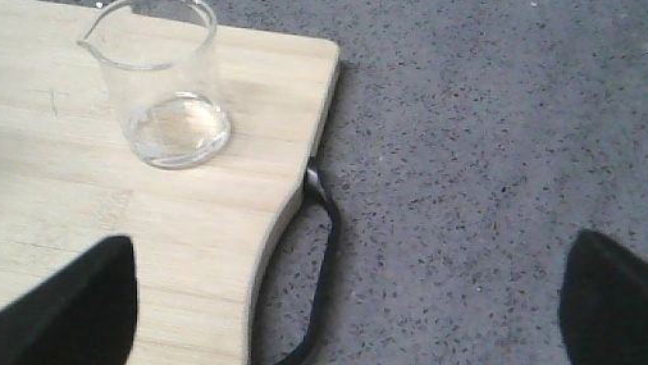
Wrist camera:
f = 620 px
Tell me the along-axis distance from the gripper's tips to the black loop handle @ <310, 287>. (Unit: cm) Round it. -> 11 cm
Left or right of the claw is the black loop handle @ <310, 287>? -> Left
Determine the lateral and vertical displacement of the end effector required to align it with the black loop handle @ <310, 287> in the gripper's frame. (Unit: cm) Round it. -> 2 cm to the left, then 8 cm down
